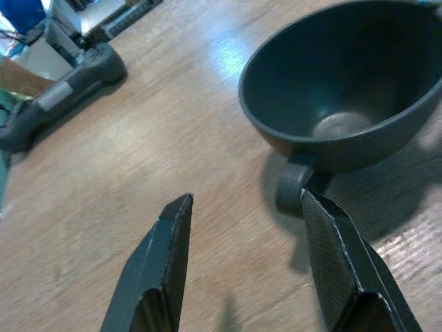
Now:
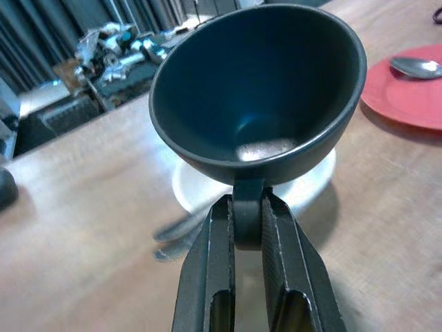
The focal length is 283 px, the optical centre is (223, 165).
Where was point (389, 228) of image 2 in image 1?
out of view
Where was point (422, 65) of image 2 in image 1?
out of view
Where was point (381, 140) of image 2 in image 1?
out of view
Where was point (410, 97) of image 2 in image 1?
out of view
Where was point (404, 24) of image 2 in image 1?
out of view
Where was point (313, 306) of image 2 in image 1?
on the gripper
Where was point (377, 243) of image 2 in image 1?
out of view
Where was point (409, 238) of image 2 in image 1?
out of view
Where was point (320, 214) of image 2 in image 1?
out of view
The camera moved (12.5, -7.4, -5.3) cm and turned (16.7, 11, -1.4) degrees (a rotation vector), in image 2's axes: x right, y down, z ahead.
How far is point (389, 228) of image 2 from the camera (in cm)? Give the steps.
In image 1: out of view, so can't triangulate
Estimated depth ≈ 21.7 cm
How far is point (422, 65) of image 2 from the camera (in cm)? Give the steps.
In image 1: out of view, so can't triangulate
Estimated depth ≈ 35.4 cm
